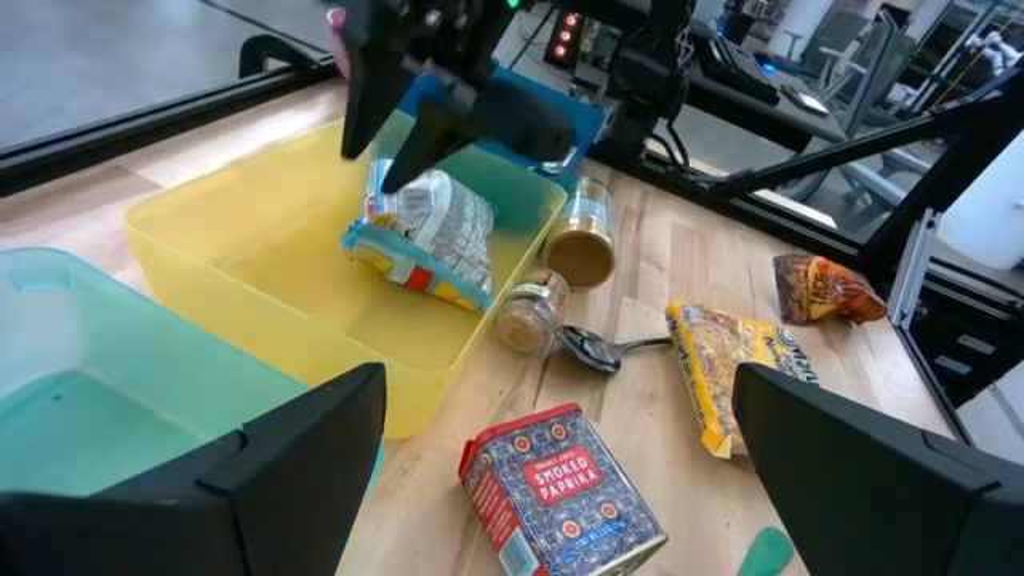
Operator: Assuming the axes x right, y down, z forward, what is the location of the snack packet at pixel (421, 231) in cm relative to the camera?
Robot: (-6.3, -4.2, 34.7)
Operator: Give the jar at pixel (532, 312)'s coordinates in the camera frame, in cm, with axes x right, y down, z forward.
Robot: (1.0, 1.3, 34.4)
